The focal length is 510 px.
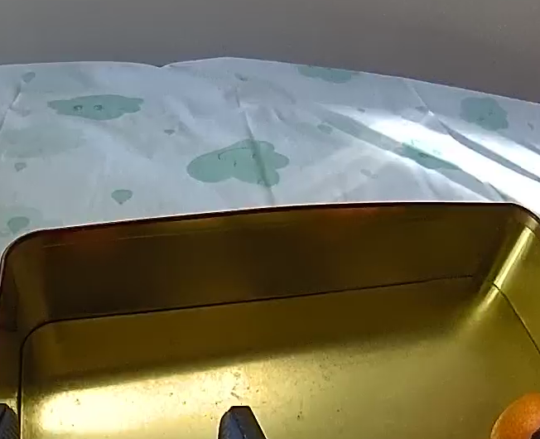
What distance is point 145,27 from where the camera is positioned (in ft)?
1.704

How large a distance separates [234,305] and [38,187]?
13.5 cm

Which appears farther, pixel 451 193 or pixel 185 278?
pixel 451 193

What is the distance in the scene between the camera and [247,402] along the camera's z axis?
17.8cm

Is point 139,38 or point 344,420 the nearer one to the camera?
point 344,420

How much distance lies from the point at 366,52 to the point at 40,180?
1.415 feet

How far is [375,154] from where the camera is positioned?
348 mm

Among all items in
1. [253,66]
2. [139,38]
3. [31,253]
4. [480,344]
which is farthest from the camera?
[139,38]

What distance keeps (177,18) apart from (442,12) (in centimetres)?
31.2

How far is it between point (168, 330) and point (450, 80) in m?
0.545

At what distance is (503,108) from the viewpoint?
0.468 metres

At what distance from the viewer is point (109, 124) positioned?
326mm

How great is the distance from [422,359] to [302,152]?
0.537 feet

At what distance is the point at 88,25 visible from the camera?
50.4 cm

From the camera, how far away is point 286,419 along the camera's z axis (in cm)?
17.6

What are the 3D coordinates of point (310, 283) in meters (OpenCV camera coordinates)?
(0.018, 0.027, 0.221)

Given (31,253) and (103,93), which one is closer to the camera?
(31,253)

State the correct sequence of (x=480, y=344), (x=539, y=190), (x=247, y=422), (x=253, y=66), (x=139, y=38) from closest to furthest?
(x=247, y=422) < (x=480, y=344) < (x=539, y=190) < (x=253, y=66) < (x=139, y=38)

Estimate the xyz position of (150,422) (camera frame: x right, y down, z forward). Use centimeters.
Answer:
(-4.0, 7.1, 16.4)

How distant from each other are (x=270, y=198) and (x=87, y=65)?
0.744 feet

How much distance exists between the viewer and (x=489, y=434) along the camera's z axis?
18.6cm

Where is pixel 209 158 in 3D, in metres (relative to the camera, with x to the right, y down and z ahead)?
(-0.035, -0.037, 0.306)

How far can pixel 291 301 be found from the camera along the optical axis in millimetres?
221
